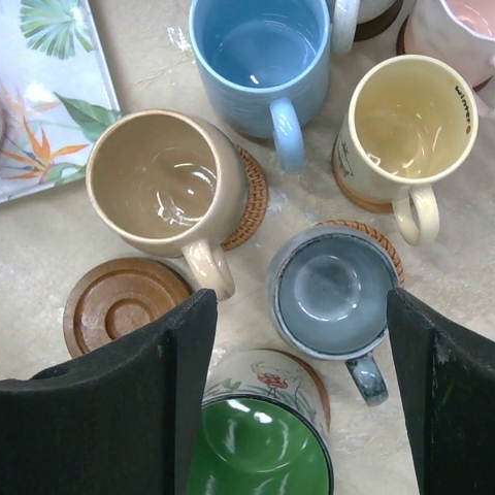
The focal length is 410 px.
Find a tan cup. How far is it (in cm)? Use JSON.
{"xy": [168, 185], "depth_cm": 33.1}
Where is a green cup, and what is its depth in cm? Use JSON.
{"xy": [260, 443], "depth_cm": 32.3}
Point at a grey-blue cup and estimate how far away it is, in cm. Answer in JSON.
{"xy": [331, 278], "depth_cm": 33.3}
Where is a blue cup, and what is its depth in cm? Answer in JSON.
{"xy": [262, 51], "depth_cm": 33.5}
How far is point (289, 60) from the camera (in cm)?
33.5
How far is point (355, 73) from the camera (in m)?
0.35
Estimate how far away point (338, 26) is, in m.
0.27
